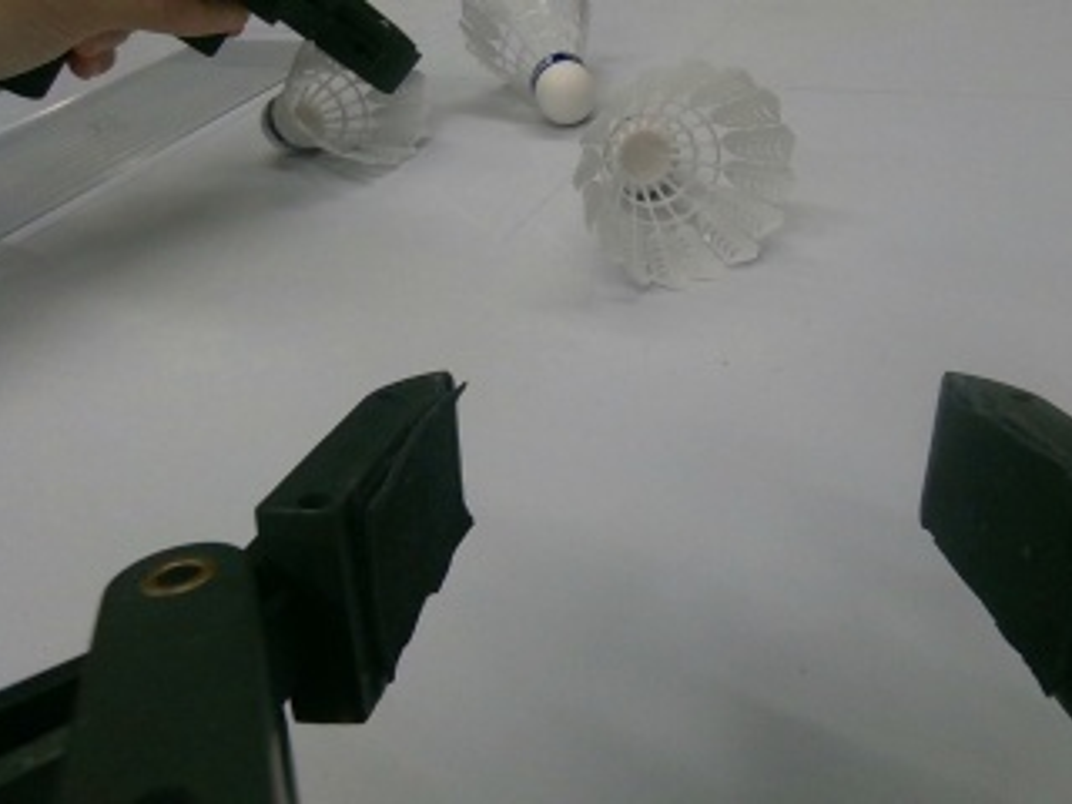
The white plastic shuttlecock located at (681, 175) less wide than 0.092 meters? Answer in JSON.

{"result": true}

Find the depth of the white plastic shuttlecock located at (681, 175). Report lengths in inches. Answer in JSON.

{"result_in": 8.7}

